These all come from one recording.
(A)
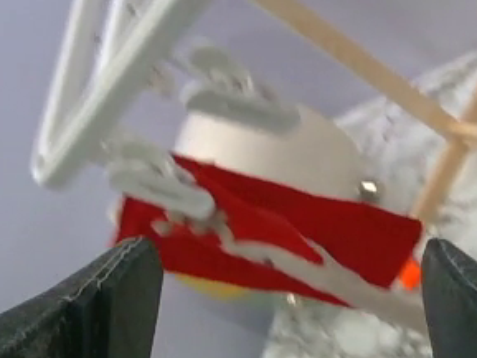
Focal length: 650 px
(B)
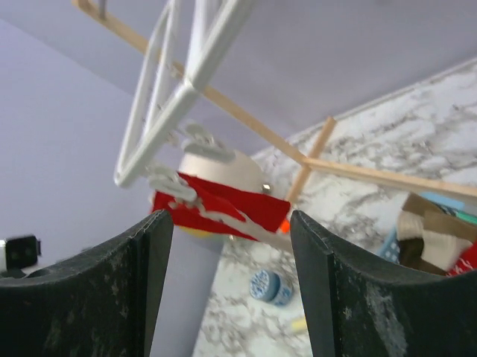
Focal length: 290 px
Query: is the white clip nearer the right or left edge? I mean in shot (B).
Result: left
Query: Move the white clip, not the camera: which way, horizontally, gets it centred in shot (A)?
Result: right
